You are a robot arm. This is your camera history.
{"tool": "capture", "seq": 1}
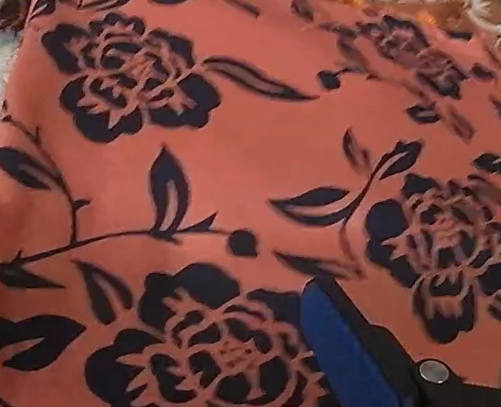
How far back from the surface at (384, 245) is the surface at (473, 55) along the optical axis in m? 0.116
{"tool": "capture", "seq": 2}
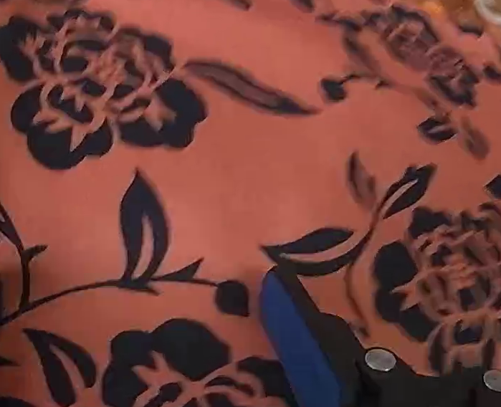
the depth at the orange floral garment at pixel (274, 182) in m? 0.146
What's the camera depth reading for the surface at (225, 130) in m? 0.149
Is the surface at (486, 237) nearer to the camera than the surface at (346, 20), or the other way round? surface at (486, 237)
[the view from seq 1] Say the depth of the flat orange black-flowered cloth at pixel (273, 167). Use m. 0.171
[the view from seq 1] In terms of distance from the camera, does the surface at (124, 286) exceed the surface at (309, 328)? yes
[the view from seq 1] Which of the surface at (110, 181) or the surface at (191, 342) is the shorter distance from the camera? surface at (191, 342)
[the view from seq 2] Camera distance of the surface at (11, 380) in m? 0.095
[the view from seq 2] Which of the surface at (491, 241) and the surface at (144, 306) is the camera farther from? surface at (491, 241)
